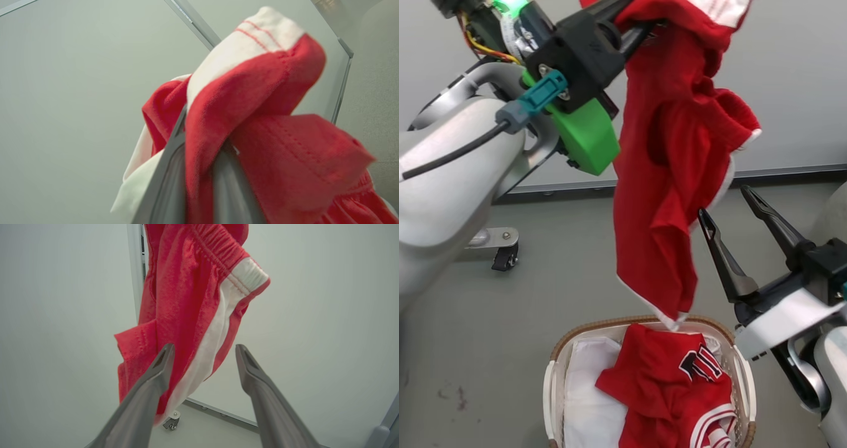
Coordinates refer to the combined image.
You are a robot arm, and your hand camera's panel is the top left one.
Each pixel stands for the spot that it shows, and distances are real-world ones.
Point (144, 73) lies at a distance from point (67, 219) of about 41.5 centimetres.
Point (68, 18) lies at a distance from point (130, 108) of about 30.3 centimetres.
Point (50, 155) lies at a distance from point (11, 140) of about 8.4 centimetres.
From the camera's viewpoint, the closer of point (144, 73) and point (50, 155) is point (50, 155).
